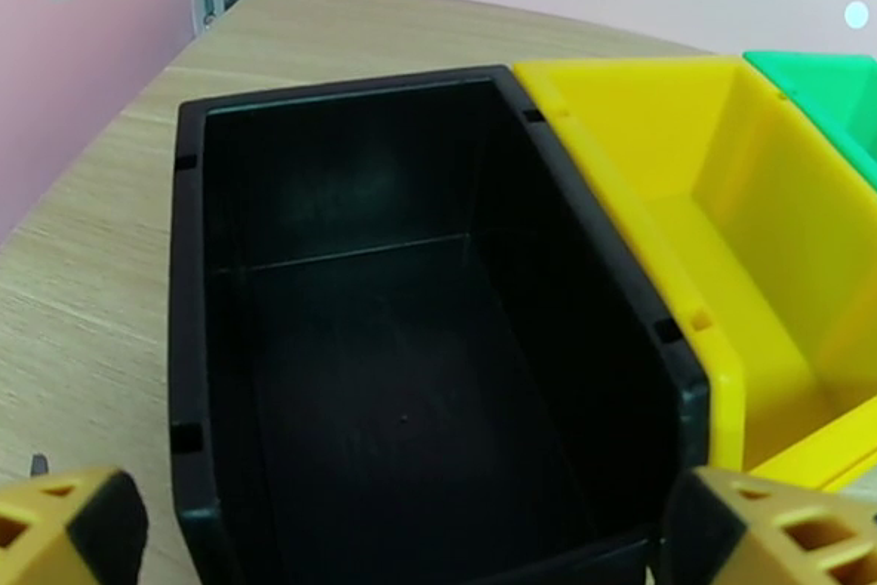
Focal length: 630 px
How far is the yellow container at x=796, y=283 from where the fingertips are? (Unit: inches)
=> 8.4 in.
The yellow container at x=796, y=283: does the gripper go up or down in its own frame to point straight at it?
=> Down.
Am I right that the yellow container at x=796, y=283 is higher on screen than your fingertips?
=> Yes.
